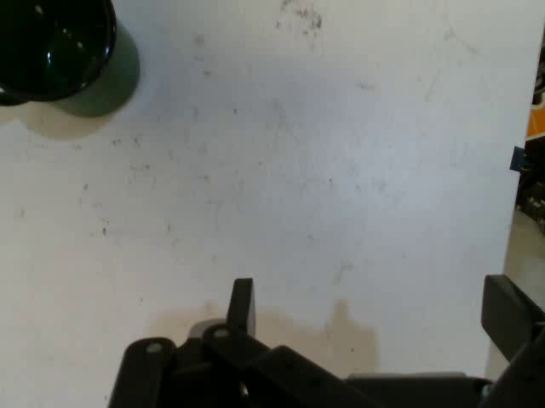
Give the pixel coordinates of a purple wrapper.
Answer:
The camera can't see the purple wrapper from here.
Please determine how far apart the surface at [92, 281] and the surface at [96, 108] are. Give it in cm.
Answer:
Approximately 13.3 cm.
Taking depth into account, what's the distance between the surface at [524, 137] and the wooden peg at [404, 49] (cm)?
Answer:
No wooden peg in view, so I can't say.
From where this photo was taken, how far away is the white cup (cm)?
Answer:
I can't answer that: there isn't a white cup in the photo.
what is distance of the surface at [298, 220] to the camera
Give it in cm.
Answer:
Looks like 39.6 cm.
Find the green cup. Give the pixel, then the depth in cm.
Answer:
[64, 53], 40.3 cm
